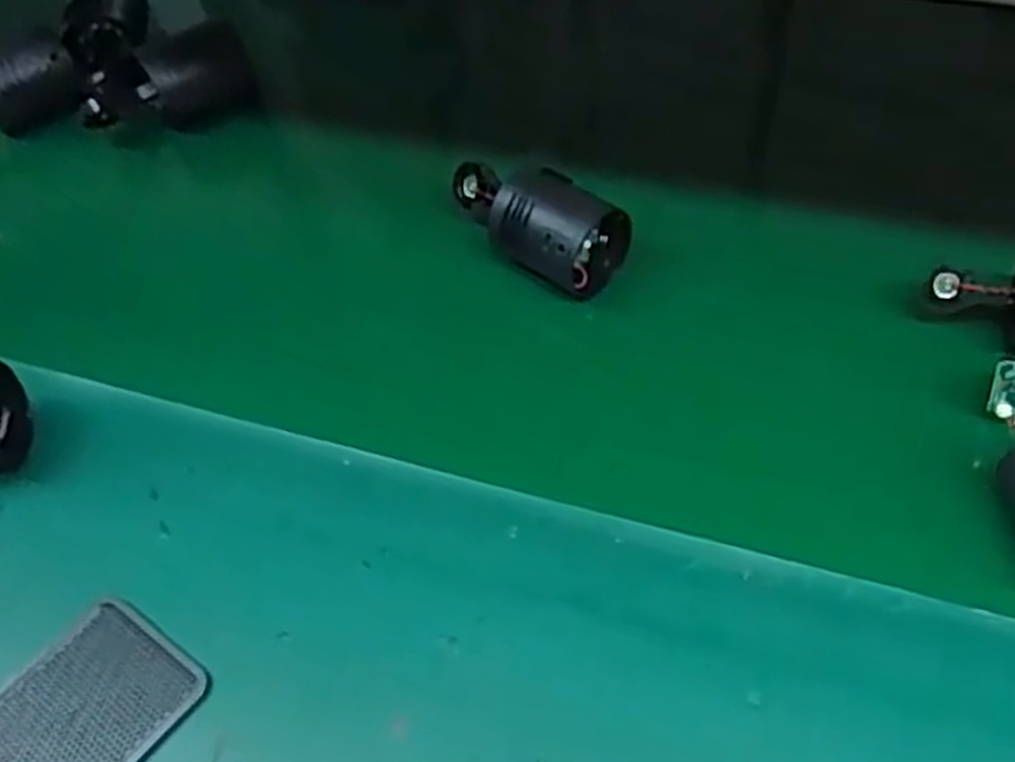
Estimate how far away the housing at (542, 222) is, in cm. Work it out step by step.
Edge pixels: (455, 170), (618, 270)
True size ≈ 11.3 cm
Size in pixels = √((618 - 455)² + (270 - 170)²) = 191 px
Focal length ≈ 970 px
Distance from the camera = focal length × true size / size in pixels = 970 × 11.3 / 191 = 57.4 cm
